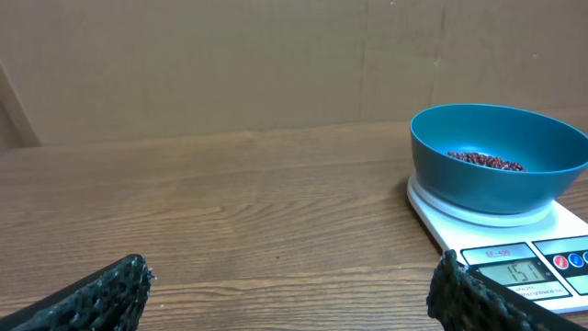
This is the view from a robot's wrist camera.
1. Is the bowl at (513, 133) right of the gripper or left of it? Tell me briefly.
Hmm, right.
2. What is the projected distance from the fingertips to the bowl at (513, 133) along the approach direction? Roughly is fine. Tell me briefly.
Still 28 centimeters.
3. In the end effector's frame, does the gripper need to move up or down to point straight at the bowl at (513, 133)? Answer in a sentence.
For pointing at the bowl at (513, 133), the required vertical shift in the end effector's frame is down.
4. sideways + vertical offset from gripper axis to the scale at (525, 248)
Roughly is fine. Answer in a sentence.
It's 22 centimeters to the right and 12 centimeters down.
